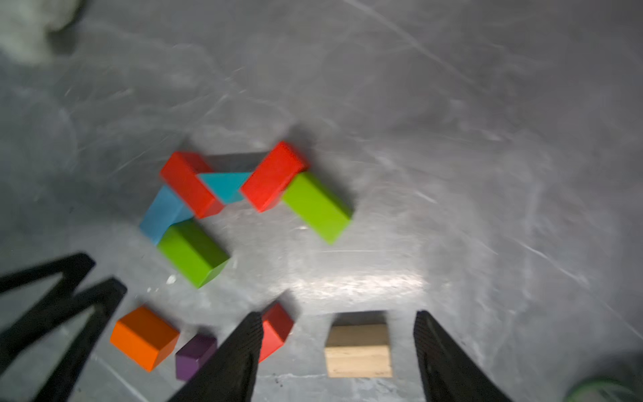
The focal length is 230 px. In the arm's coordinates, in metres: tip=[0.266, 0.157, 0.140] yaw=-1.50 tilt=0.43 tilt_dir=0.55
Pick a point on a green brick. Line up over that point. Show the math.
Green brick: at (188, 247)
Where the gripper would land: (356, 240)
Error right in the picture ≈ -0.170 m
Error up in the picture ≈ -0.010 m
Picture right, in the arm's axes = (cos(yaw), sin(yaw)) = (cos(-1.50), sin(-1.50)) = (0.071, -0.997)
Picture up, in the arm's axes = (-sin(yaw), cos(yaw)) = (0.997, 0.071)
Move = error right · picture right + error up · picture up = -0.170 · (0.071, -0.997) + (-0.010) · (0.997, 0.071) = (-0.022, 0.169) m
Goal = tip + move = (0.266, 0.157) + (-0.022, 0.169) = (0.244, 0.326) m
Length of the move = √((-0.022)² + 0.169²) = 0.170 m
Lined up before the move (within 0.02 m)? 0.170 ≥ 0.02, so no
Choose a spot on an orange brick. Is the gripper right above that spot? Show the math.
Orange brick: at (144, 337)
Where the gripper would land: (356, 240)
Error right in the picture ≈ -0.236 m
Error up in the picture ≈ -0.112 m
Picture right, in the arm's axes = (cos(yaw), sin(yaw)) = (cos(-1.50), sin(-1.50)) = (0.071, -0.997)
Picture up, in the arm's axes = (-sin(yaw), cos(yaw)) = (0.997, 0.071)
Move = error right · picture right + error up · picture up = -0.236 · (0.071, -0.997) + (-0.112) · (0.997, 0.071) = (-0.128, 0.227) m
Goal = tip + move = (0.266, 0.157) + (-0.128, 0.227) = (0.138, 0.384) m
Length of the move = √((-0.128)² + 0.227²) = 0.261 m
Lined up (within 0.02 m)? 0.261 ≥ 0.02, so no
